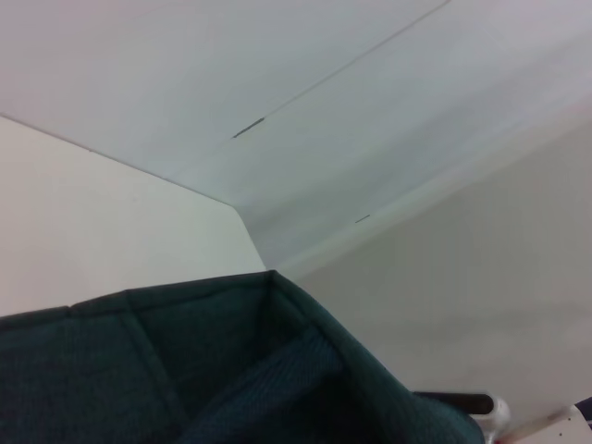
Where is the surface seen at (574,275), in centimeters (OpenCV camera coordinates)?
(72.3, 12.9, 144.7)

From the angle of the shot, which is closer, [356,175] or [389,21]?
[389,21]

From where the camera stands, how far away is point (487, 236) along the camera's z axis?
1.489 metres

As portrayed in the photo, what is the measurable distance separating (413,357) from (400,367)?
0.047 meters

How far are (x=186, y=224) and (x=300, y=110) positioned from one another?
0.626ft

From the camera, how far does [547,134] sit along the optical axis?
4.383ft

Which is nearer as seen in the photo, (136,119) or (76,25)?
(76,25)

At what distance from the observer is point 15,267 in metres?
0.383

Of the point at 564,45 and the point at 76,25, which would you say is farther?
the point at 564,45

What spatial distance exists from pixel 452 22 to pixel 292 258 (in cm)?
79.8

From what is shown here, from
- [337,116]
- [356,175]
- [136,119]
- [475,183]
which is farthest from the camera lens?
[475,183]

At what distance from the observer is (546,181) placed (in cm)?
145.7

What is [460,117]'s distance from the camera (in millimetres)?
930

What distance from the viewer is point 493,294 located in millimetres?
1486

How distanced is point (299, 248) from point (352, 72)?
691 mm

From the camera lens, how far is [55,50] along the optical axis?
0.409 meters

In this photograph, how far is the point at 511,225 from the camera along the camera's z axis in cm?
147.6

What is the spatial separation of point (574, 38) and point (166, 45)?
2.117 ft

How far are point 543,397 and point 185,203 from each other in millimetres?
1187

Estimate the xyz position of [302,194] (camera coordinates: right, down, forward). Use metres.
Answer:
(0.021, -0.050, 0.943)

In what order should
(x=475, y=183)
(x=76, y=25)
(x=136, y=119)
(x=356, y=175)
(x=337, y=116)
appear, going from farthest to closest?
1. (x=475, y=183)
2. (x=356, y=175)
3. (x=337, y=116)
4. (x=136, y=119)
5. (x=76, y=25)

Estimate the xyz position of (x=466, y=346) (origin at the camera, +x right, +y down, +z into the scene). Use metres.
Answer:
(0.465, 0.322, 1.498)

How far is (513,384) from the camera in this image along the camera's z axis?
1.475 metres
